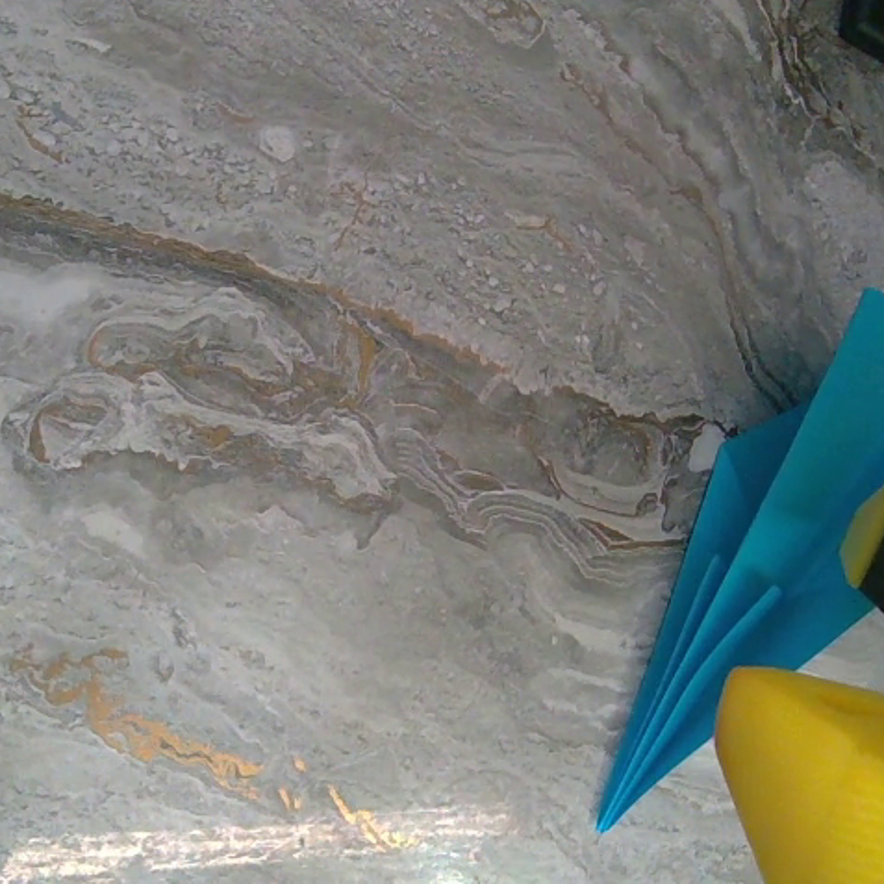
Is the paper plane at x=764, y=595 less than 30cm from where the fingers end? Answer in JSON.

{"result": true}

